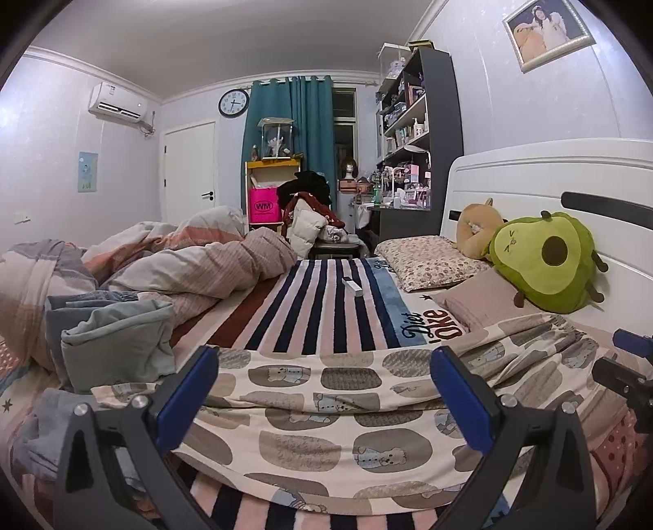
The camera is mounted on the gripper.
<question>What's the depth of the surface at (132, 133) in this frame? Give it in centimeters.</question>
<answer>201.4 centimeters.</answer>
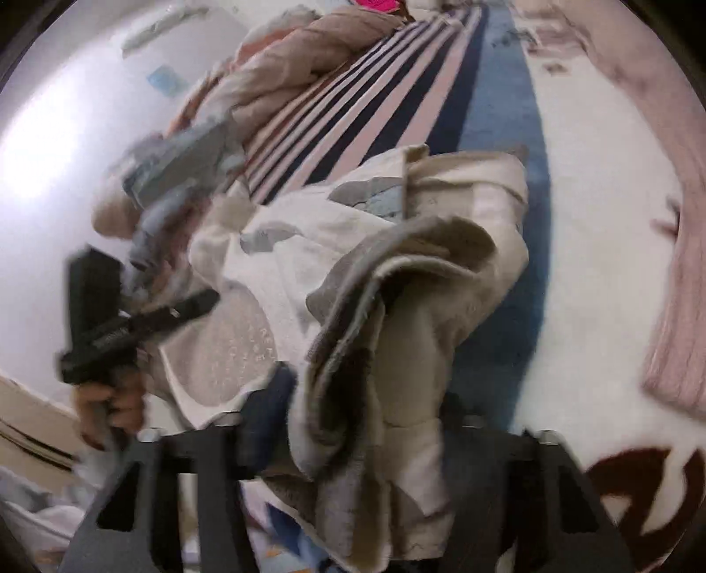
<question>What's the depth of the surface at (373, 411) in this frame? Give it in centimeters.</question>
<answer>7.6 centimeters.</answer>
